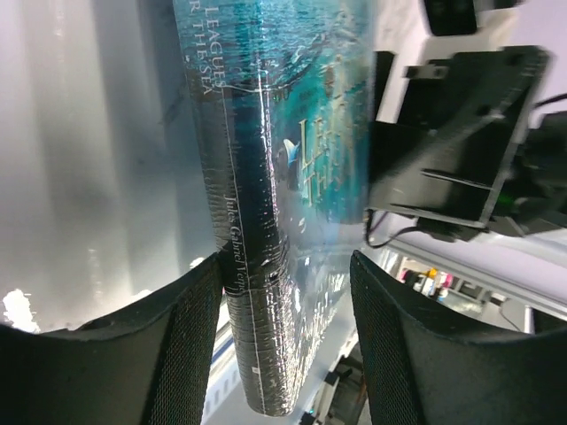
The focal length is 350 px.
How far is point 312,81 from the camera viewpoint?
134 mm

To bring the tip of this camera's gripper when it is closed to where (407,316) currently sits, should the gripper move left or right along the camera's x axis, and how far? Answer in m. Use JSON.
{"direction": "right", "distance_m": 0.029}

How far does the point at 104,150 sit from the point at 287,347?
10.7 centimetres

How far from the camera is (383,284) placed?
4.05 inches

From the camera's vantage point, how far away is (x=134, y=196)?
135mm

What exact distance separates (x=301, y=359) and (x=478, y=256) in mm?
721

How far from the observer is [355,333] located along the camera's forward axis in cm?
96.9

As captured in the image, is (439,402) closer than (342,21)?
Yes

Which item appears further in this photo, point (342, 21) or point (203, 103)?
point (342, 21)

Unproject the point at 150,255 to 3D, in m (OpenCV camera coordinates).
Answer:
(-0.062, 0.019, 0.155)

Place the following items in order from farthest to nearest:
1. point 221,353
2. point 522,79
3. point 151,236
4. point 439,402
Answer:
point 221,353 → point 522,79 → point 151,236 → point 439,402

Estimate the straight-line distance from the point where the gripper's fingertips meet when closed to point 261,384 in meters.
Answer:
0.059

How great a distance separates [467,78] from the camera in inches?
7.85

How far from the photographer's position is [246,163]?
4.40 inches

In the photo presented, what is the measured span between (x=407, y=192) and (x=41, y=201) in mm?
172

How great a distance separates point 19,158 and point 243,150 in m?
0.063

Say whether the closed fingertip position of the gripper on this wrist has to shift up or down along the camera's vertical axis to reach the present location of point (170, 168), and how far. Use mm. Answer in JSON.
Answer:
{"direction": "up", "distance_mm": 38}

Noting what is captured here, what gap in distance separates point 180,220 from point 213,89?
79mm

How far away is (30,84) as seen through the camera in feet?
0.301

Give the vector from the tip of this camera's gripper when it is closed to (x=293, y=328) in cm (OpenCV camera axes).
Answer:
(0.4, 3.2, 0.4)

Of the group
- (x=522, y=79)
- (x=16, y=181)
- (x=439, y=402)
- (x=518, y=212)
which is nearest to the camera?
(x=439, y=402)

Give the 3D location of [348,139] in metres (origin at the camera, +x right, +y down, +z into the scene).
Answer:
(0.032, -0.039, 0.184)

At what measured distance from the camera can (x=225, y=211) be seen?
0.394 ft

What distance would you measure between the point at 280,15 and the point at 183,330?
0.098m

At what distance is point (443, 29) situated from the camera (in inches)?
9.31

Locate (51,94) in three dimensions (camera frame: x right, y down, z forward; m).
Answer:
(-0.067, -0.034, 0.097)

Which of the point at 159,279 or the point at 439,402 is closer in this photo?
the point at 439,402
